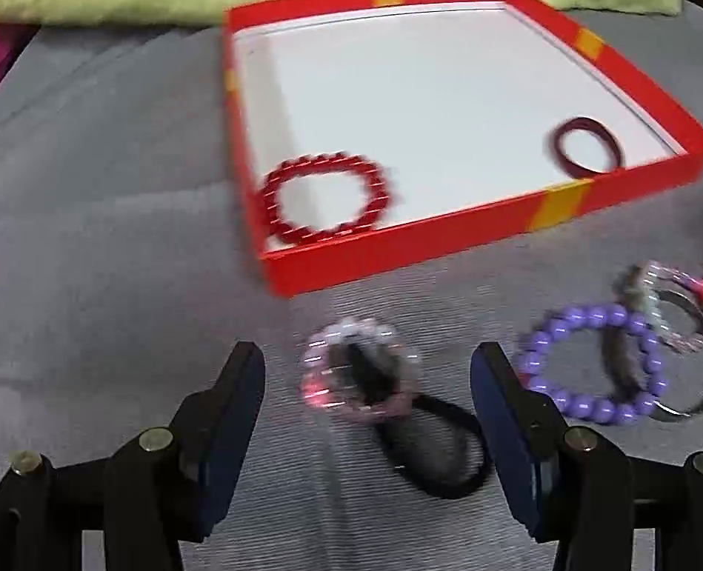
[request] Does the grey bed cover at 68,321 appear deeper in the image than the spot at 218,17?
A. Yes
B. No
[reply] B. No
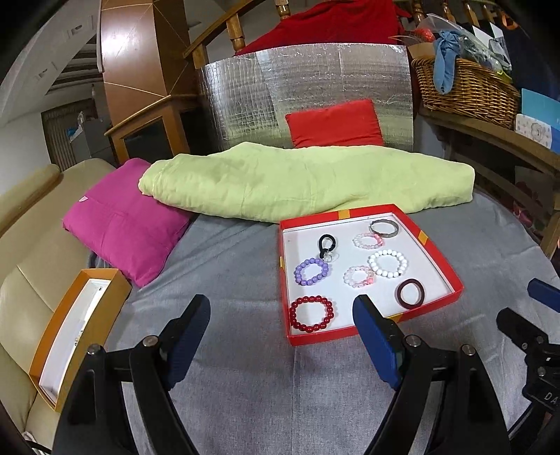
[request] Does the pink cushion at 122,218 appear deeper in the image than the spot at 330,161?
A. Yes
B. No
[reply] B. No
